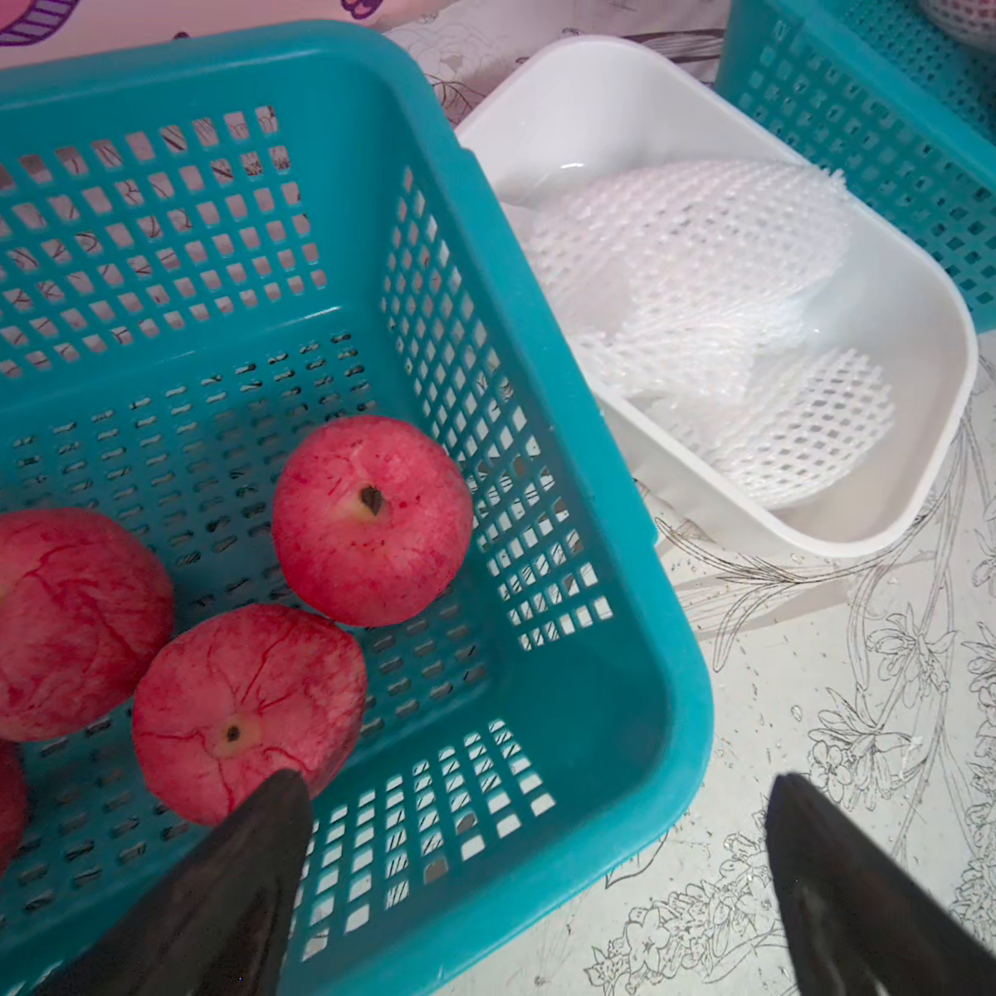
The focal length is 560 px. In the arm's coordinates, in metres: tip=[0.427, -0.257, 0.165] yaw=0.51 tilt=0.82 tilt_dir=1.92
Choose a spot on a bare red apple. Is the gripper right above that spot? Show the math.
Bare red apple: at (29, 613)
Going straight down, the gripper lands at: (492, 752)
Offset right in the image ≈ -0.136 m
Offset up in the image ≈ 0.038 m
Image right, in the arm's axes = (cos(yaw), sin(yaw)) = (cos(0.51), sin(0.51)) = (0.873, 0.488)
Image up, in the arm's axes = (-sin(yaw), cos(yaw)) = (-0.488, 0.873)
Move = offset right × image right + offset up × image up = -0.136 × (0.873, 0.488) + 0.038 × (-0.488, 0.873) = (-0.137, -0.033) m
New position = tip + move = (0.427, -0.257) + (-0.137, -0.033) = (0.290, -0.290) m
Length of the move = √((-0.137)² + (-0.033)²) = 0.141 m
Lined up (within 0.02 m)? 0.141 ≥ 0.02, so no
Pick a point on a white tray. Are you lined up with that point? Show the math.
White tray: at (598, 109)
Going straight down, the gripper lands at: (492, 752)
Offset right in the image ≈ 0.048 m
Offset up in the image ≈ 0.288 m
Image right, in the arm's axes = (cos(yaw), sin(yaw)) = (cos(0.51), sin(0.51)) = (0.873, 0.488)
Image up, in the arm's axes = (-sin(yaw), cos(yaw)) = (-0.488, 0.873)
Move = offset right × image right + offset up × image up = 0.048 × (0.873, 0.488) + 0.288 × (-0.488, 0.873) = (-0.099, 0.275) m
New position = tip + move = (0.427, -0.257) + (-0.099, 0.275) = (0.328, 0.018) m
Length of the move = √((-0.099)² + 0.275²) = 0.292 m
Lined up (within 0.02 m)? 0.292 ≥ 0.02, so no
